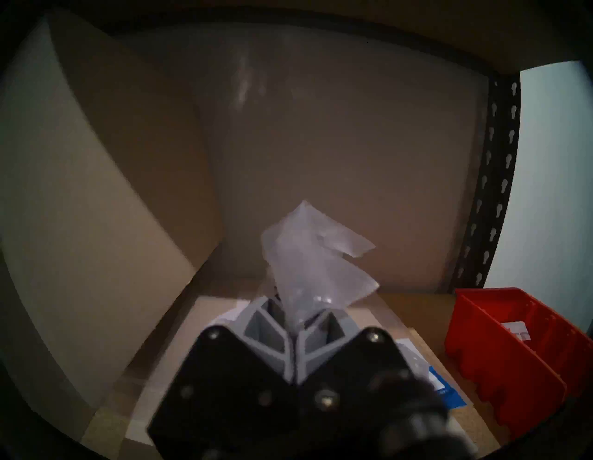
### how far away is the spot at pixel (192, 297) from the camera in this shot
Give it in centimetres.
20.6

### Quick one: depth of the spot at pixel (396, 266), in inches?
14.0

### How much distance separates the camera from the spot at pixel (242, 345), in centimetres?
7.2

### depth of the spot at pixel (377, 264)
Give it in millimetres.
353

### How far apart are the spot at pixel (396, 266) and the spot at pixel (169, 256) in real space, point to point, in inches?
12.9

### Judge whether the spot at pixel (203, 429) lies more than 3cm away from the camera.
Yes

